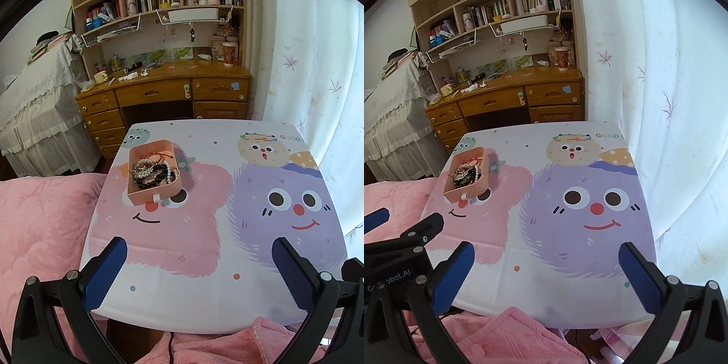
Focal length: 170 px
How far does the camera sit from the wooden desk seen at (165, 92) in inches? 37.5
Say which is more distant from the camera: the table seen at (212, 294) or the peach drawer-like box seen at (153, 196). peach drawer-like box
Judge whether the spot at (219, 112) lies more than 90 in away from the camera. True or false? false
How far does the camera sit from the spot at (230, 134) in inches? 21.9
